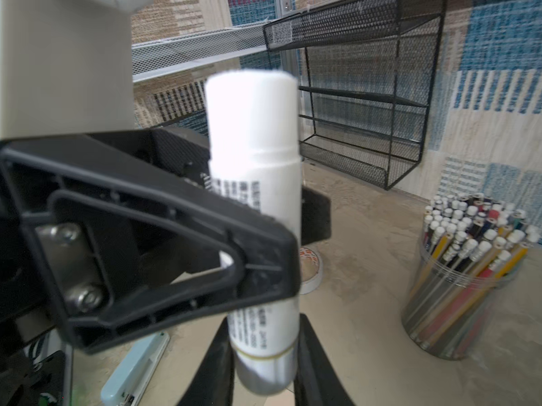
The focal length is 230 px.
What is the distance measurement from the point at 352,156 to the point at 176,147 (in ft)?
2.06

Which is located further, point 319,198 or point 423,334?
point 423,334

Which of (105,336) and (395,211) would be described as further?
(395,211)

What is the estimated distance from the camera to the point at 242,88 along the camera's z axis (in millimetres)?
48

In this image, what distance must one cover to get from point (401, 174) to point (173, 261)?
49.9 centimetres

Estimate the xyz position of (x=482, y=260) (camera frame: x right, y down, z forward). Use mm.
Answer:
(187, 47, 208)

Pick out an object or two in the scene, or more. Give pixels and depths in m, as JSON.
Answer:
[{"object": "white glue stick", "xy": [256, 176], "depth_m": 0.053}]

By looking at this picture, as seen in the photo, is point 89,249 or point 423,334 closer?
point 89,249

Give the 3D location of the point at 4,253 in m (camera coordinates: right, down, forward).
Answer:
(-0.076, 0.014, 0.063)

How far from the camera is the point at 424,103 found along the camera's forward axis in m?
0.44

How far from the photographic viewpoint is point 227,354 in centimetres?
7.2

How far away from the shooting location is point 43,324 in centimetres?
7.8

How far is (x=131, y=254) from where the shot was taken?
0.252ft

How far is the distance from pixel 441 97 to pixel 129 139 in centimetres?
55.3

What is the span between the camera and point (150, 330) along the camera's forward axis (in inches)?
2.66

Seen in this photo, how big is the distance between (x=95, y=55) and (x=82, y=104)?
0.02 m

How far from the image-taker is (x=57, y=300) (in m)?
0.07

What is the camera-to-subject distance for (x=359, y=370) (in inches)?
11.93
